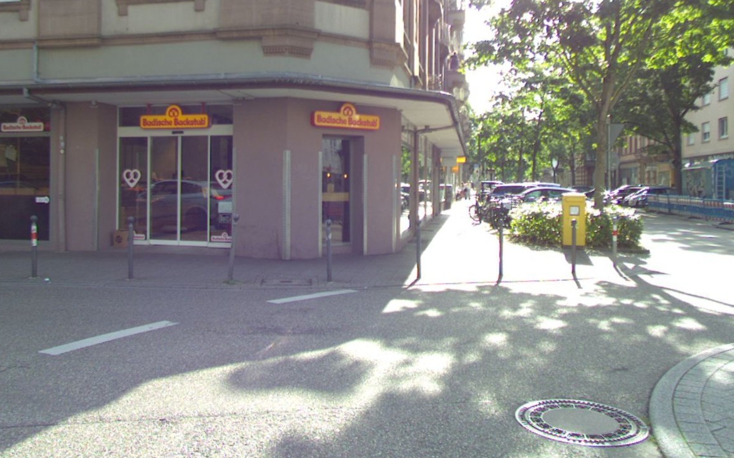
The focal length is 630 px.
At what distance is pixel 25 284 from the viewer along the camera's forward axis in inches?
357

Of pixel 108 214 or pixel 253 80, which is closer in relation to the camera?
pixel 253 80

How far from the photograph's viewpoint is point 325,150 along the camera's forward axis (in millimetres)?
11713

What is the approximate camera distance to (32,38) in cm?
1239

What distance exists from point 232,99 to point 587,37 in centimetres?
835

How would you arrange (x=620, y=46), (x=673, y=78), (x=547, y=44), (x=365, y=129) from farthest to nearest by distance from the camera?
(x=673, y=78) > (x=547, y=44) > (x=620, y=46) > (x=365, y=129)

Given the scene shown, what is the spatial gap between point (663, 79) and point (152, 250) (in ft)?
110

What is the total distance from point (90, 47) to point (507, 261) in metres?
9.28

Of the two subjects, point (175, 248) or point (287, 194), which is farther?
point (175, 248)

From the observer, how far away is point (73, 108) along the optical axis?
39.9 ft

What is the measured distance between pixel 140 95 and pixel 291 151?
2.94m

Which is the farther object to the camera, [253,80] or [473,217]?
[473,217]

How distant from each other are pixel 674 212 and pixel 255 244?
104ft

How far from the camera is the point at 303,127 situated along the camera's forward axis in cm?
1165

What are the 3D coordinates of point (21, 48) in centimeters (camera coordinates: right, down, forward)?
(-717, -362, 1241)

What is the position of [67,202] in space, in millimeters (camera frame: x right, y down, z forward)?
(-6002, -502, 12262)

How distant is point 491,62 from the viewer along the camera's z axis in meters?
19.1

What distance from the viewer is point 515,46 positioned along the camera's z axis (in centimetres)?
1693

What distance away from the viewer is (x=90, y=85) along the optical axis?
35.2 feet

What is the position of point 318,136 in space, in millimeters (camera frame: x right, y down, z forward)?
(-929, -1711, 11829)

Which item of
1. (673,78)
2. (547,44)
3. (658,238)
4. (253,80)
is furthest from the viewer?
(673,78)

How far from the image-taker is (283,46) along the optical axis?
11393mm

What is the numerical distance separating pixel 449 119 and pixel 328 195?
415 cm
